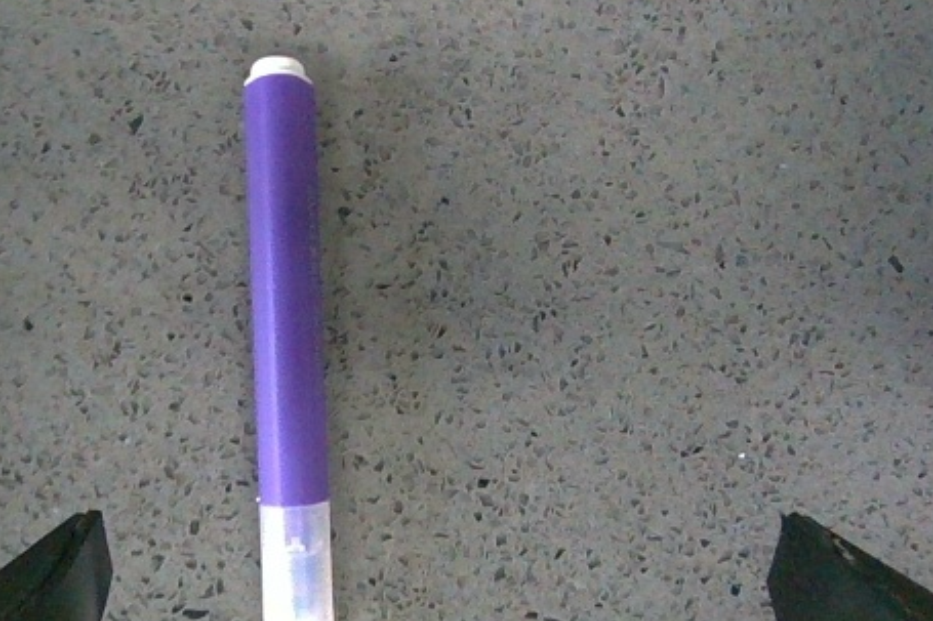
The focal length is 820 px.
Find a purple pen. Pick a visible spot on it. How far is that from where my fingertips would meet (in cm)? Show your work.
Where the fingertips would meet: pixel (428, 547), depth ~ 10.2 cm
Purple pen: pixel (290, 456), depth ~ 17.1 cm
Ahead = object depth - fingertip depth = 17.1 - 10.2 = 6.9 cm
Right of the fingertips ~ -2.3 cm
Down from the fingertips ~ -0.4 cm
Total distance = sqrt(ahead**2 + right**2 + down**2) = sqrt(6.9**2 + (-2.3)**2 + (-0.4)**2) = 7.3 cm
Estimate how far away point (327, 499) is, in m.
0.175
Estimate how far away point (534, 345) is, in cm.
18.8
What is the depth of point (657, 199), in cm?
19.3
